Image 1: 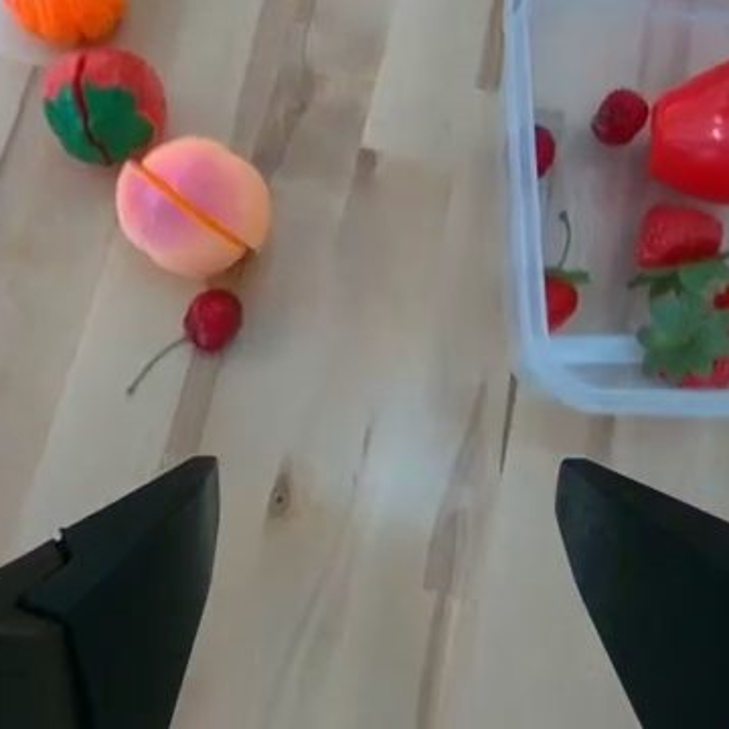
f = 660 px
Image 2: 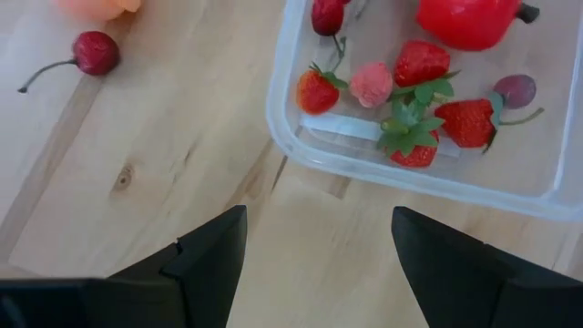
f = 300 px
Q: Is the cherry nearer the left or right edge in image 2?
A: left
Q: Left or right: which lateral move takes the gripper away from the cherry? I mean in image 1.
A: right
